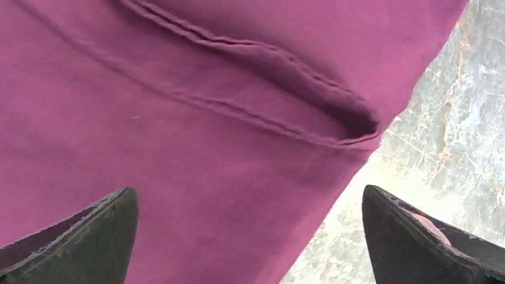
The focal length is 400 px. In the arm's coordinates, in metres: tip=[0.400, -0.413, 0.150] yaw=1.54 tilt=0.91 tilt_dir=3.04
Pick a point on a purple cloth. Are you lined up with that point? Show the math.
Purple cloth: pixel (186, 62)
Spot straight below the gripper: (236, 182)
Gap right in the image ≈ -0.028 m
Gap up in the image ≈ 0.068 m
Image right, in the arm's axes = (cos(yaw), sin(yaw)) = (cos(1.54), sin(1.54)) = (0.031, 1.000)
Image up, in the arm's axes = (-sin(yaw), cos(yaw)) = (-1.000, 0.031)
Move = gap right × image right + gap up × image up = -0.028 × (0.031, 1.000) + 0.068 × (-1.000, 0.031) = (-0.069, -0.026) m
New position = tip + move = (0.400, -0.413) + (-0.069, -0.026) = (0.331, -0.439) m
Length of the move = √((-0.069)² + (-0.026)²) = 0.074 m
Lined up (within 0.02 m)? 0.074 ≥ 0.02, so no
